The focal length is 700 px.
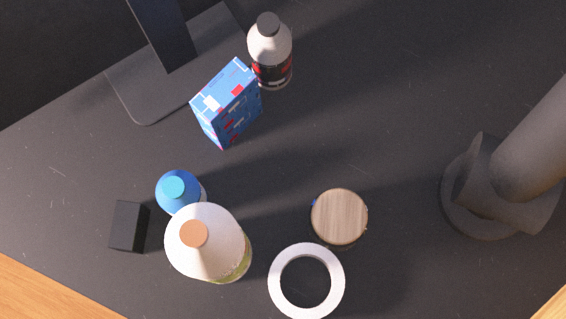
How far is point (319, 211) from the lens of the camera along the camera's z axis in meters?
0.941

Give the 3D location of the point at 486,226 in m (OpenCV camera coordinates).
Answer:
(0.291, 0.095, 1.003)

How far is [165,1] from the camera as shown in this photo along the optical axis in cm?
87.2

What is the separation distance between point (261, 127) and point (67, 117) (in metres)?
0.301

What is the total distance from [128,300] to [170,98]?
0.309 m

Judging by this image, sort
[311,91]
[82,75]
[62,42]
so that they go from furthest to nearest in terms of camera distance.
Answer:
[311,91], [82,75], [62,42]

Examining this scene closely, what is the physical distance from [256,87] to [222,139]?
0.346 feet

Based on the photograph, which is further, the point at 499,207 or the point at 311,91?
the point at 311,91

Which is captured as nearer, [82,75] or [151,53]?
[82,75]

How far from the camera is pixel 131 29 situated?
0.944 metres

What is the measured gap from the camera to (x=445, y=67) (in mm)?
1088

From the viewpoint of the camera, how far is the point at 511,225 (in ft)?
2.993

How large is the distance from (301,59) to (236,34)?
4.24 inches

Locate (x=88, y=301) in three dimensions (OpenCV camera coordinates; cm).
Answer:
(-51.4, 37.5, 185.4)

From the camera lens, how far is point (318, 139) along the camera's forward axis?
1068mm

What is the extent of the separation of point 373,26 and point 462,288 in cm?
42.1

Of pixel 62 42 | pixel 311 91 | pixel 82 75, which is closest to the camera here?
pixel 62 42

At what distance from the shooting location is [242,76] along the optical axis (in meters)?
0.911

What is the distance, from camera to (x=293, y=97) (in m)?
1.082

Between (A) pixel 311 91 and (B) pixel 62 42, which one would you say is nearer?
(B) pixel 62 42

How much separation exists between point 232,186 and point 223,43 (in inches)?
8.84

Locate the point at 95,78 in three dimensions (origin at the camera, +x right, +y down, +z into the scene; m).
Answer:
(-0.292, -0.126, 1.093)

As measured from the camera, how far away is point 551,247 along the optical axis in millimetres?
1030
